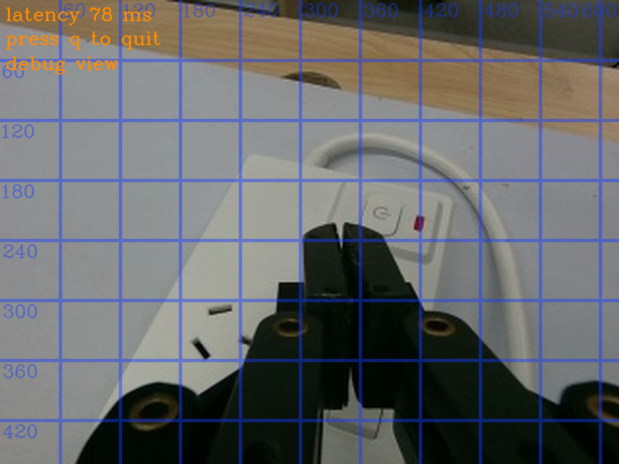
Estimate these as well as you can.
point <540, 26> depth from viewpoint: 142.4 centimeters
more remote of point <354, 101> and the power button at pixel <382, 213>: point <354, 101>
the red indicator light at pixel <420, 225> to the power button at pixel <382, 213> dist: 1.4 centimeters
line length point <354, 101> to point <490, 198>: 9.1 centimeters
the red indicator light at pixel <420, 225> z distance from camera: 15.2 centimeters
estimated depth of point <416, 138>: 21.5 centimeters
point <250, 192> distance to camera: 16.6 centimeters
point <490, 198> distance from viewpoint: 19.1 centimeters
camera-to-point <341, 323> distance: 7.5 centimeters
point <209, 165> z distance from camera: 20.9 centimeters
